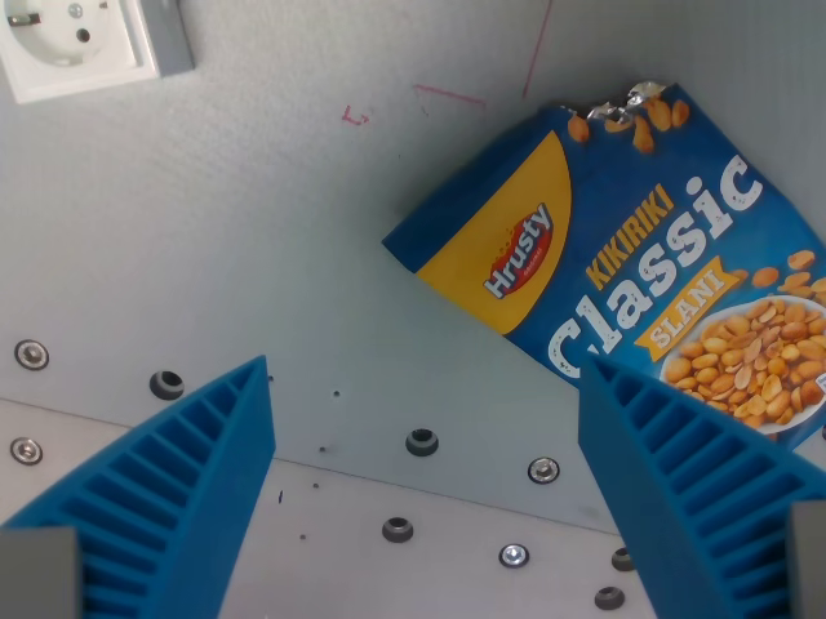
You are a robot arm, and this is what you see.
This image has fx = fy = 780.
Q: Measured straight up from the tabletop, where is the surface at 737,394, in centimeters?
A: 2.4cm
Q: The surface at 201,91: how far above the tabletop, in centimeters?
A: 0.0cm
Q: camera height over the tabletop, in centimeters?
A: 36.3cm
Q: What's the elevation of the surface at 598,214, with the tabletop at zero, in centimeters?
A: 2.7cm
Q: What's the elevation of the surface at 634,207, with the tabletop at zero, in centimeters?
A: 2.7cm
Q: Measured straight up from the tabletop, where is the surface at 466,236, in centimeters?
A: 3.0cm
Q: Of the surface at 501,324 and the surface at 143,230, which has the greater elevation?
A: the surface at 501,324
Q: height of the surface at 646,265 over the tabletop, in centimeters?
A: 2.9cm
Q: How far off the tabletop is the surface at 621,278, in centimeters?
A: 2.9cm
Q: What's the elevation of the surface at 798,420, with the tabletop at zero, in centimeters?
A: 2.0cm
